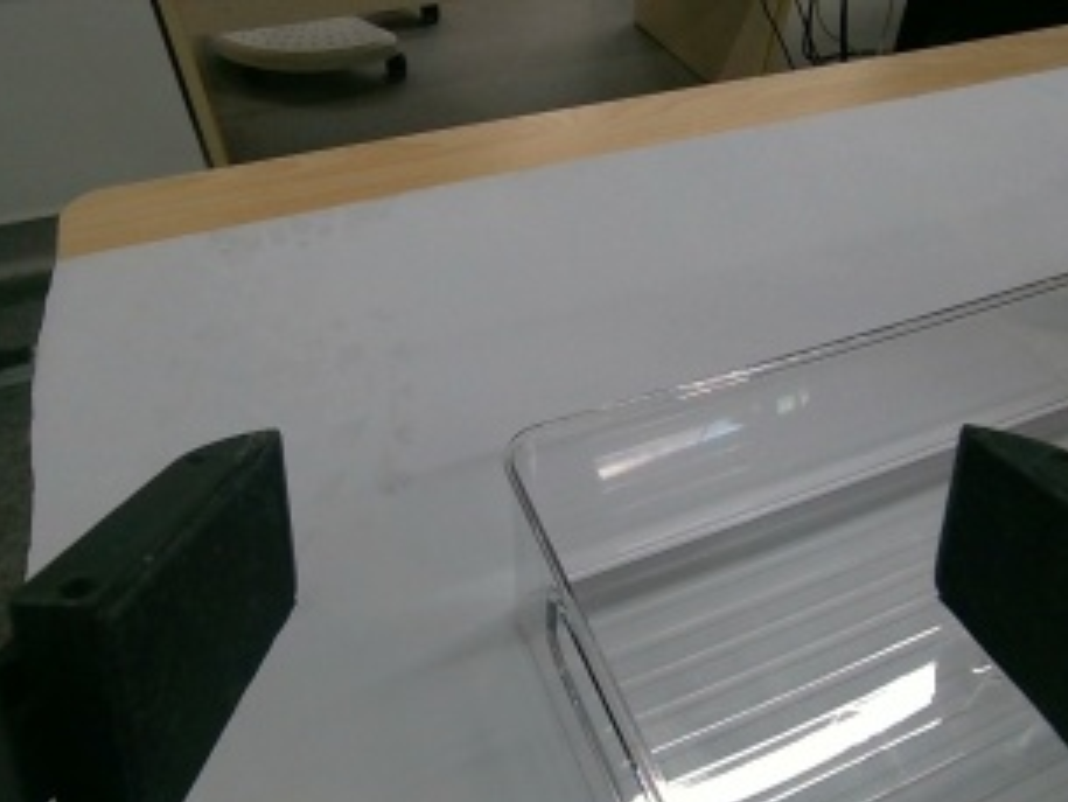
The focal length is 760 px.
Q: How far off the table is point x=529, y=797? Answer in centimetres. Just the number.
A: 0.0
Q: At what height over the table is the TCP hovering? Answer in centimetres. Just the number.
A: 12.9
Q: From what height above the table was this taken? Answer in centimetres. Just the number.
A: 21.8
